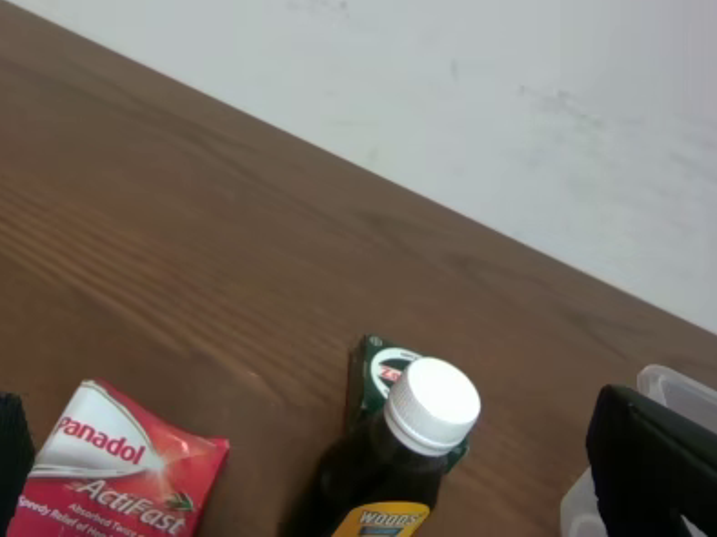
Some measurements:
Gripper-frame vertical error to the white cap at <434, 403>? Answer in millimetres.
The TCP, moving up or down in the end effector's frame to center on the white cap at <434, 403>, needs to go 77 mm down.
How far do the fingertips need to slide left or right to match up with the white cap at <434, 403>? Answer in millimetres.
That's 48 mm to the right.
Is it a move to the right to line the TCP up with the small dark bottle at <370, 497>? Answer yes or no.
Yes.
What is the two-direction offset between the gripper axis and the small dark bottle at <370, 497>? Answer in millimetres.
Shift 28 mm to the right and 118 mm down.
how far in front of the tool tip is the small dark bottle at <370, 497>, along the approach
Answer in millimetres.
Around 78 mm forward.
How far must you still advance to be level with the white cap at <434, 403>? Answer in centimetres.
8 cm in the pointing direction.
